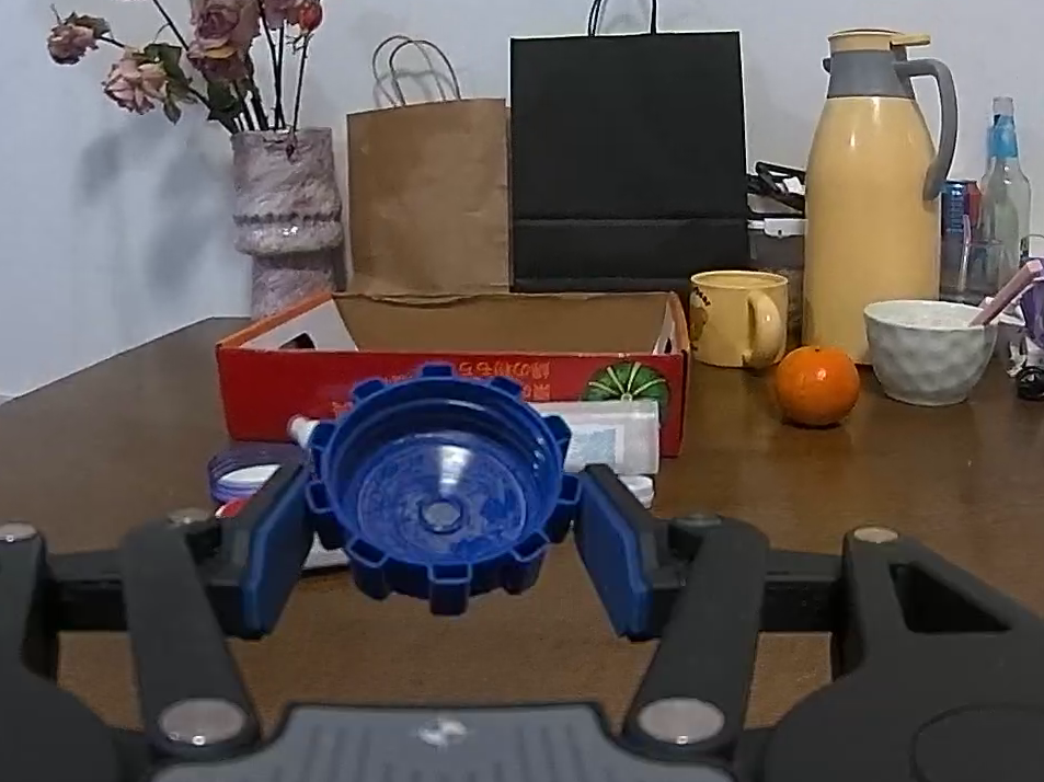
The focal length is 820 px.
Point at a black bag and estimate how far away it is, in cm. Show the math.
Pixel: (627, 157)
Endpoints: (509, 124), (743, 120)
Apparent size = √((743 − 509)² + (124 − 120)²) = 234 px
Actual size ≈ 25.2 cm
Depth = focal length × actual size ÷ apparent size = 820 × 25.2 ÷ 234 = 88.3 cm
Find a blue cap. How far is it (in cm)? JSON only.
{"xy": [440, 486], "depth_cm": 14.6}
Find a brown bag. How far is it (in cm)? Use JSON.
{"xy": [429, 190], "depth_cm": 95.0}
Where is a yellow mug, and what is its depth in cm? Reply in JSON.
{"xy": [740, 317], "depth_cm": 70.8}
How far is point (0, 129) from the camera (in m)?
1.173
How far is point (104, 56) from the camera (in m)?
1.105
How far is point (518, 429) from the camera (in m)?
0.151
